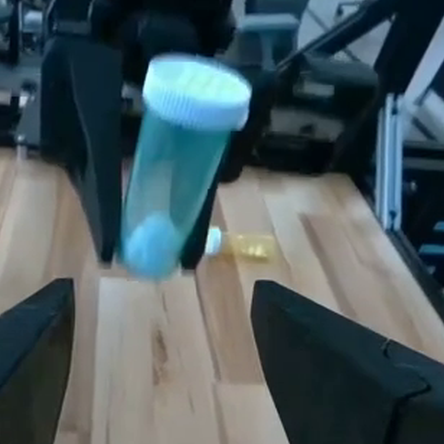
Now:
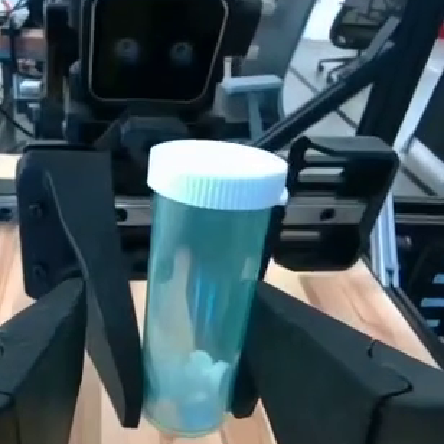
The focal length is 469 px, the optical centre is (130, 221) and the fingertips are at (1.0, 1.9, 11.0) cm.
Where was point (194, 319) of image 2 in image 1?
[167, 192]
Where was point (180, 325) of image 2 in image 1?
[157, 194]
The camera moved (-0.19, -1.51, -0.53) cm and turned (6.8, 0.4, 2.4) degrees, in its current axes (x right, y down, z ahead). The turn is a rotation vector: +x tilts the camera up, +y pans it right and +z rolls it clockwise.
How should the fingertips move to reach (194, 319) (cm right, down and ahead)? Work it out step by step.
Same point in image 1: (167, 192)
Lens distortion: small
Corrected for the turn = (167, 192) rotated by (-6.8, -0.4, -2.4) degrees = (164, 246)
Disparity in y = 246 - 319 = -73 px
Pixels from centre = 246 - 221 = 25 px
Depth = (focal length * move down - pixels from centre * move ahead) / disparity = (469 * (-1.51) - 25 * (-0.53)) / (-73) = (-708.19 - (-13.25)) / (-73) = -694.94 / (-73) = 9.5 cm
Right of the camera = (x - centre x) * depth / focal length = (194 - 130) * 9.5 / 469 = 1.3 cm
Down from the camera = (y - centre y) * depth / focal length = (319 - 221) * 9.5 / 469 = 2.0 cm
Offset = (right, down, depth) - fingertips = (1.3, 2.0, 9.5) - (1.0, 1.9, 11.0) = (0.3, 0.1, -1.5) cm
Between the fingers? yes
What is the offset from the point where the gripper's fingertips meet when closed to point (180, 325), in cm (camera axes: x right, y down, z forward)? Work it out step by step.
Same point in image 1: (157, 194)
Lens distortion: small
Corrected for the turn = (157, 194) rotated by (-6.8, -0.4, -2.4) degrees = (154, 249)
Disparity in y = 249 - 325 = -76 px
Pixels from centre = 249 - 221 = 28 px
Depth = (focal length * move down - pixels from centre * move ahead) / disparity = (469 * (-1.51) - 28 * (-0.53)) / (-76) = (-708.19 - (-14.84)) / (-76) = -693.35 / (-76) = 9.1 cm
Right of the camera = (x - centre x) * depth / focal length = (180 - 130) * 9.1 / 469 = 1.0 cm
Down from the camera = (y - centre y) * depth / focal length = (325 - 221) * 9.1 / 469 = 2.0 cm
Offset = (right, down, depth) - fingertips = (1.0, 2.0, 9.1) - (1.0, 1.9, 11.0) = (0.0, 0.1, -1.9) cm
Between the fingers? yes
